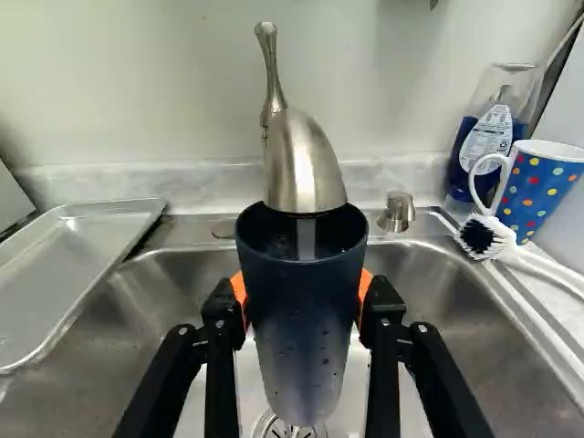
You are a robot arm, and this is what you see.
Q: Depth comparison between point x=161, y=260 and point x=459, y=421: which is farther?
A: Point x=161, y=260 is further away.
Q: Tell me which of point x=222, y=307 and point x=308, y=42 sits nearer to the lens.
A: That's point x=222, y=307.
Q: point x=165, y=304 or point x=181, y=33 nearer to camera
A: The closer one is point x=181, y=33.
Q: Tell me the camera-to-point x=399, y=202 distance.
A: Point x=399, y=202 sits about 35.9 cm away.
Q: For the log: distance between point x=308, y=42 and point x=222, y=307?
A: Best guess: 38.8 cm.
